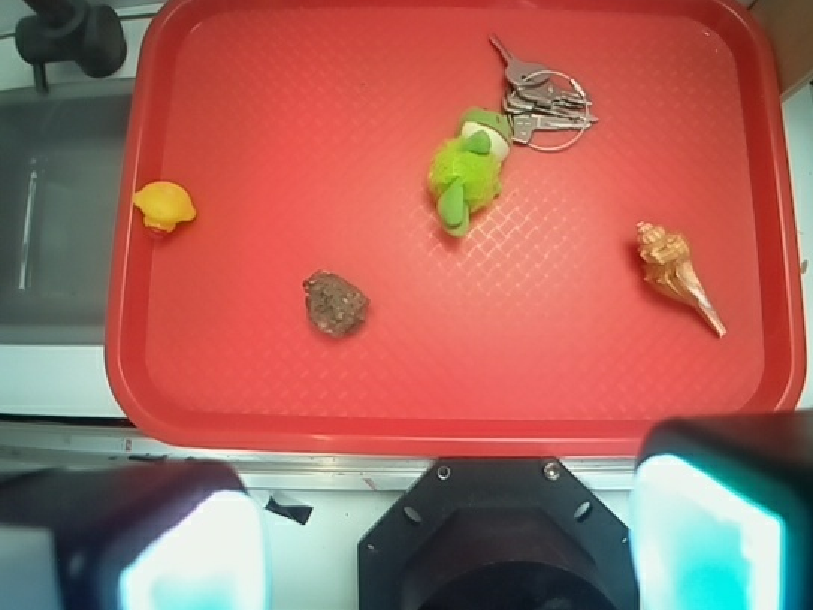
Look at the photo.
Estimate the rock at x=335, y=304's real width, not how big it looks in the image.
a) 0.9 inches b) 4.6 inches c) 2.6 inches d) 1.5 inches
=> d
Need depth of the rock at x=335, y=304 from the camera.
a) 10.8 inches b) 41.6 inches c) 81.4 inches d) 21.2 inches
=> a
